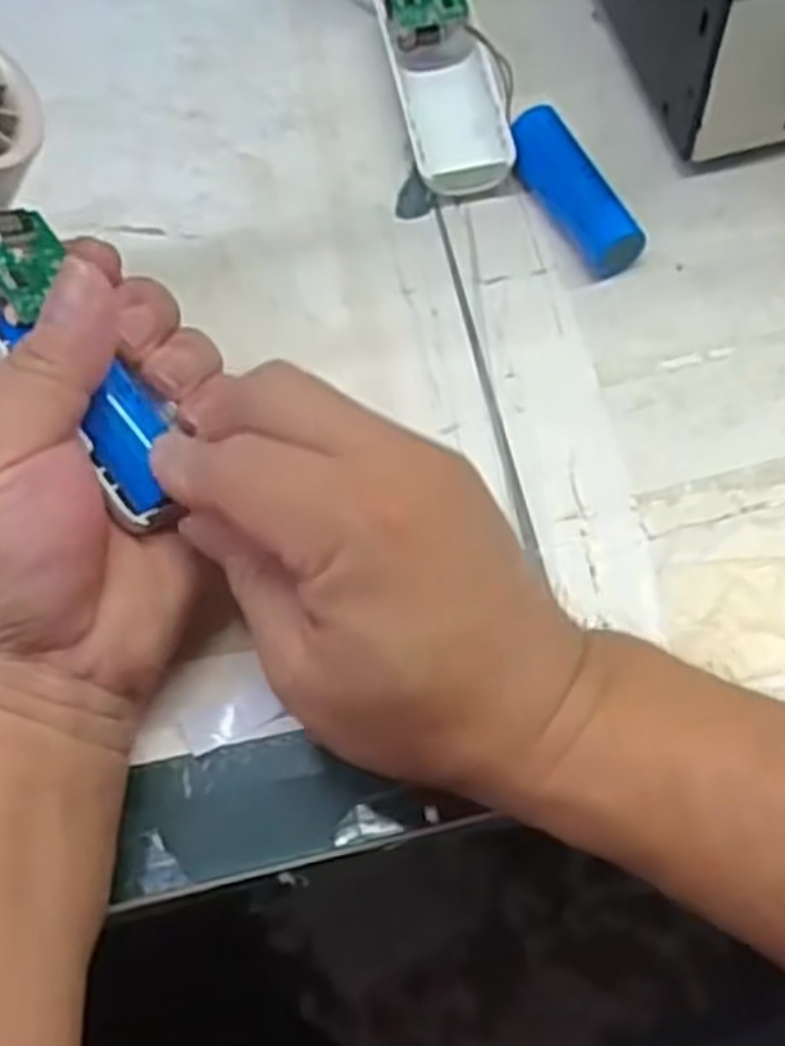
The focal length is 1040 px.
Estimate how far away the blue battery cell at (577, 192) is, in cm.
40.1
